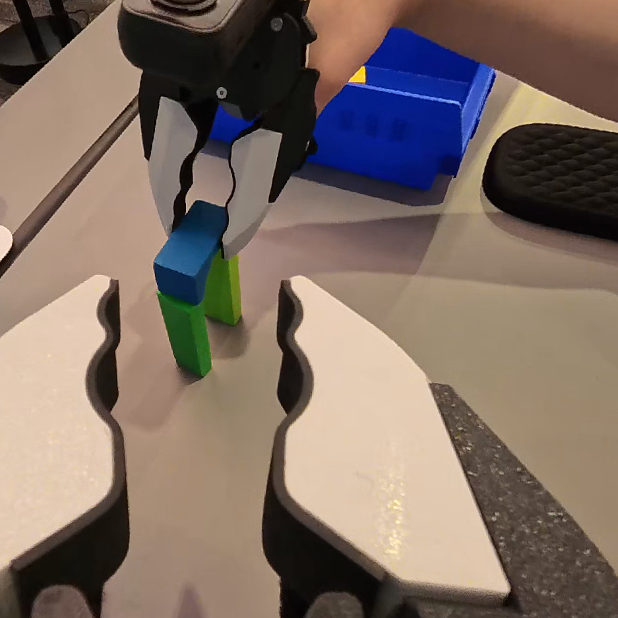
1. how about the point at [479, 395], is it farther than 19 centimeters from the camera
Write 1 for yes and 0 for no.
1
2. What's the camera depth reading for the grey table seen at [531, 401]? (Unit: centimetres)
42 centimeters
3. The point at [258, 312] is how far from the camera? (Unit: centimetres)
45 centimeters
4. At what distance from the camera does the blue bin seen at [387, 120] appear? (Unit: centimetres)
48 centimeters
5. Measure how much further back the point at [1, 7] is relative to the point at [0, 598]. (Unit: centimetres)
216 centimeters
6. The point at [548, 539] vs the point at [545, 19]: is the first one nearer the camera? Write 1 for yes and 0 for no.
1
